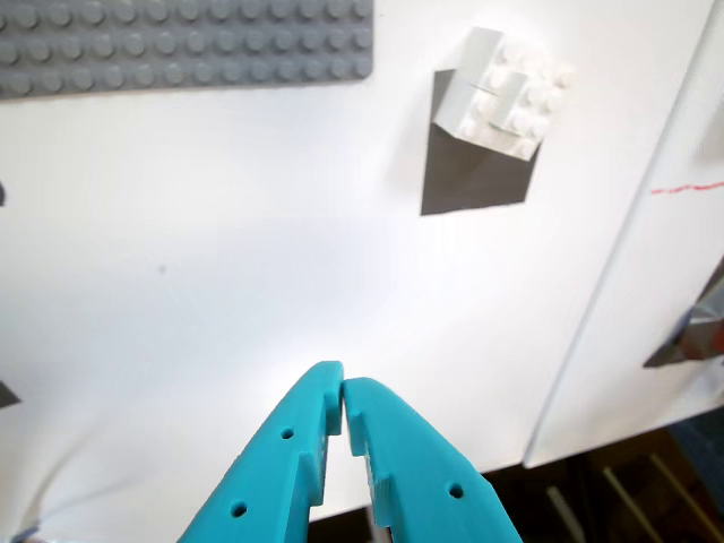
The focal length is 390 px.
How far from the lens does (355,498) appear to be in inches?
10.98

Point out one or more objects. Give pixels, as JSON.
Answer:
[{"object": "white brick", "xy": [505, 93]}]
